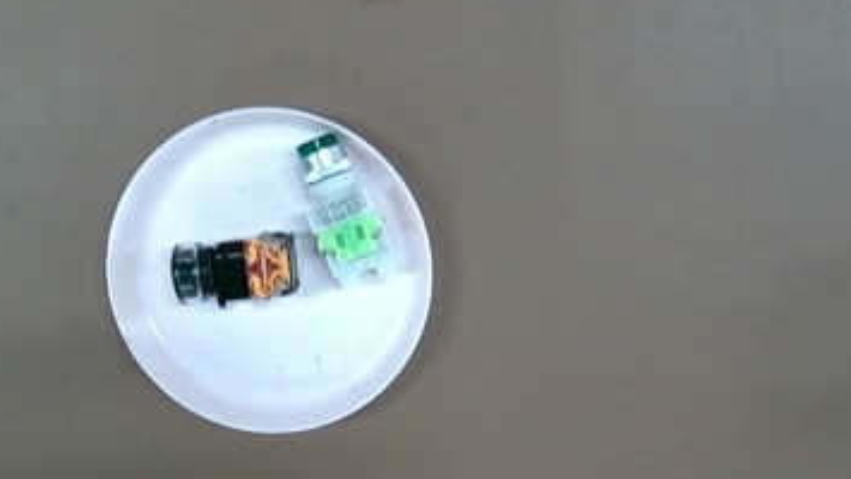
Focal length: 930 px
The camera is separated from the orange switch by 0.511 meters.
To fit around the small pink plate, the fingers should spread 0.186 meters.
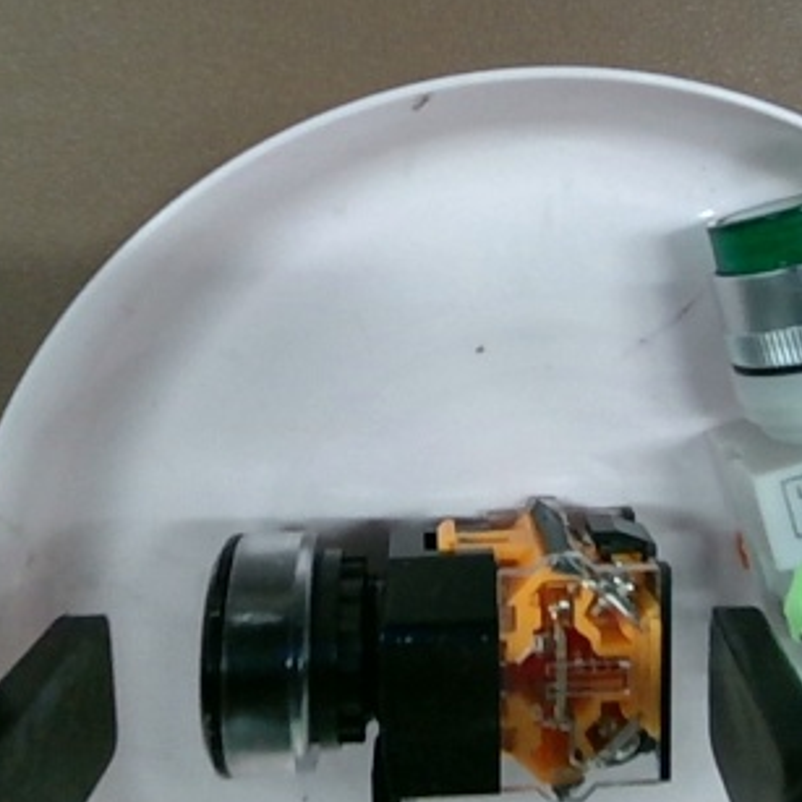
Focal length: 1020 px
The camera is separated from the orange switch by 0.142 meters.
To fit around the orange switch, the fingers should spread 0.039 meters.
